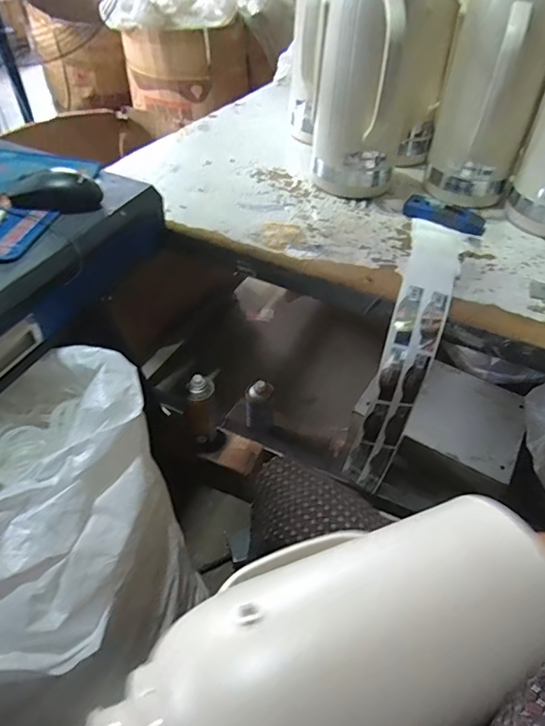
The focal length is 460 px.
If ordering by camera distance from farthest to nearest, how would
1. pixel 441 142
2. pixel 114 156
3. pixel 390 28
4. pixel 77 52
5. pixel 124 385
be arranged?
pixel 77 52
pixel 114 156
pixel 441 142
pixel 390 28
pixel 124 385

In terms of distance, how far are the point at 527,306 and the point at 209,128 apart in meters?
0.759

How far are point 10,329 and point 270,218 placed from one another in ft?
1.382

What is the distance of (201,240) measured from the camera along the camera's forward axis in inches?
27.97

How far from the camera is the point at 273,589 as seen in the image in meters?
0.345

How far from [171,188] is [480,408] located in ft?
2.941

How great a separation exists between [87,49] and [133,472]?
2502 mm

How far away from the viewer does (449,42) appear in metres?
0.768

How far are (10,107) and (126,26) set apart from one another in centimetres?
93.6

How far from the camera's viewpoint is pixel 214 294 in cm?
155.5

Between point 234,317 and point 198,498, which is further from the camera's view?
point 234,317

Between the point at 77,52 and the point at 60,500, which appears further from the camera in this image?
the point at 77,52

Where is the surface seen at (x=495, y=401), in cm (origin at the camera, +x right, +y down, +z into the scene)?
(57.9, 10.1, 115.7)

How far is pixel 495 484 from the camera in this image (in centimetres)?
99.5

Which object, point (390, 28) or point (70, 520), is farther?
point (390, 28)

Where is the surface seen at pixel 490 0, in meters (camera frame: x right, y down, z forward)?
(0.322, -0.534, 0.663)

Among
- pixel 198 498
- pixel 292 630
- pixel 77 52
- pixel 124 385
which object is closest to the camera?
pixel 292 630

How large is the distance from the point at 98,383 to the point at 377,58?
579mm

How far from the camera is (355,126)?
73.3 cm

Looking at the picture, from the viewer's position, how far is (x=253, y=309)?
1.557m

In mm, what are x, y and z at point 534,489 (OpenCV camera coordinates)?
(574, 276, 965)

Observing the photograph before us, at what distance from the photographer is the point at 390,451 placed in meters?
0.738

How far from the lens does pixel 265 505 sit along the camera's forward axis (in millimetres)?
549
